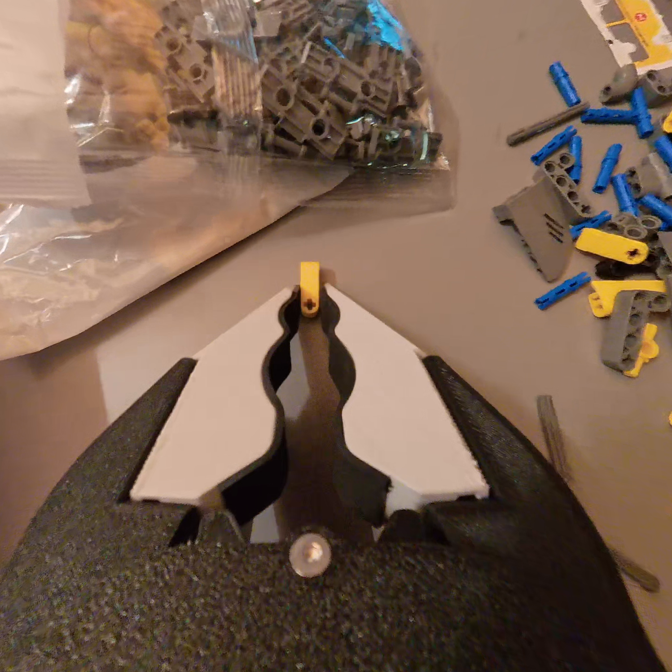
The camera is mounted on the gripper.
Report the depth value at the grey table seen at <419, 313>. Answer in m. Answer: 0.158 metres.
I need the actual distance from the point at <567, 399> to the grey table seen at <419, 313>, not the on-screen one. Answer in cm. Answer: 6.7 centimetres.
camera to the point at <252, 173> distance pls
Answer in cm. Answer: 13.6 centimetres.
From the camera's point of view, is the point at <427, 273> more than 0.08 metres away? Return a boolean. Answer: True
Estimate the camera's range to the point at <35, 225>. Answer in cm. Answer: 12.7 centimetres.
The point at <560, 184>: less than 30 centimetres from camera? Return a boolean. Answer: True
